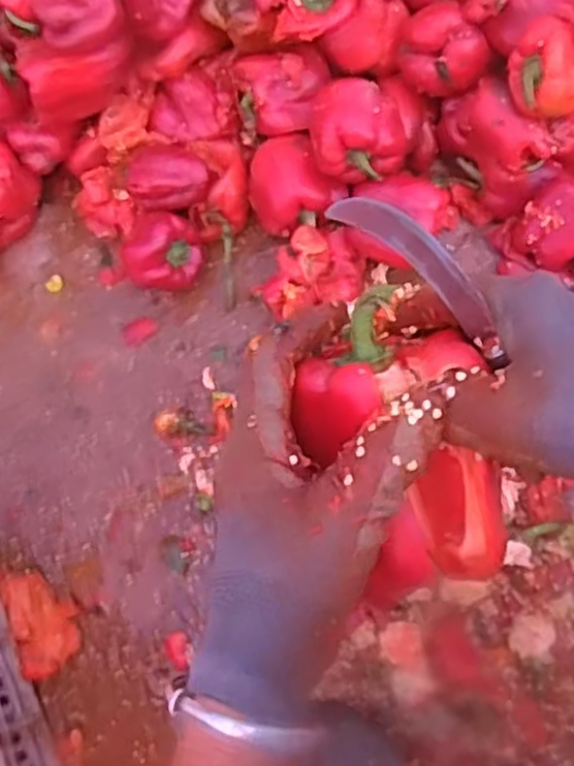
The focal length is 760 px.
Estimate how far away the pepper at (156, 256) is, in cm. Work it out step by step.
Opposite edges: (118, 251), (204, 251)
Real span ≈ 9.0 cm
Span in pixels = 204 − 118 = 86 px
Depth = focal length × real span / span in pixels = 760 × 9.0 / 86 = 79.5 cm
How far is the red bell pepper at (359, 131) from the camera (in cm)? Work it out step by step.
Opposite edges: (358, 78), (358, 183)
Real span ≈ 10.4 cm
Span in pixels = 183 − 78 = 105 px
Depth = focal length × real span / span in pixels = 760 × 10.4 / 105 = 75.3 cm
